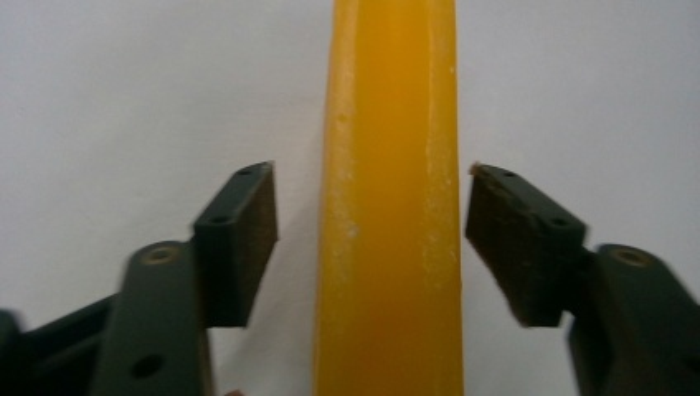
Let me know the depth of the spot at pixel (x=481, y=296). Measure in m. 0.143m.
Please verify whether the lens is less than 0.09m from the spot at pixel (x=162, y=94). Nope.
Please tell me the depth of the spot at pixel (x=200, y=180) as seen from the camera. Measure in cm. 14.0cm.
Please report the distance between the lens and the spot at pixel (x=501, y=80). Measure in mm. 161mm.
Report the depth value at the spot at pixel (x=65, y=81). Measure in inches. 5.6in.
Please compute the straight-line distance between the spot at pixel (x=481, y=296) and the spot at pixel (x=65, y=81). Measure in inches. 7.4in.
